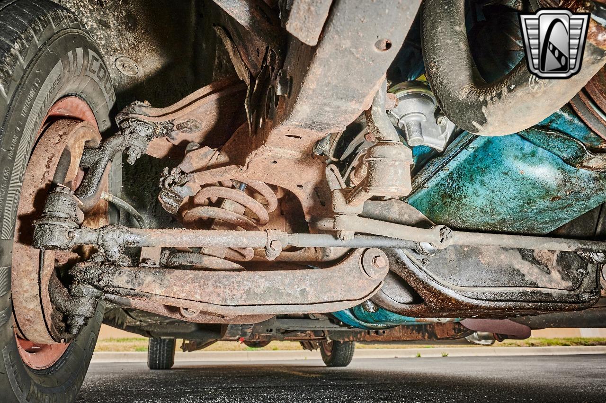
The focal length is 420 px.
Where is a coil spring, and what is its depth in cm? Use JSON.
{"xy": [233, 210], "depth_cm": 59.2}
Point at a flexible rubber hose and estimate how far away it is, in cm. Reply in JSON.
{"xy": [125, 208], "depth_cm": 61.9}
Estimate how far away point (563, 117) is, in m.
0.467
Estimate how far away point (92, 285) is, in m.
0.489
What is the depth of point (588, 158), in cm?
49.0
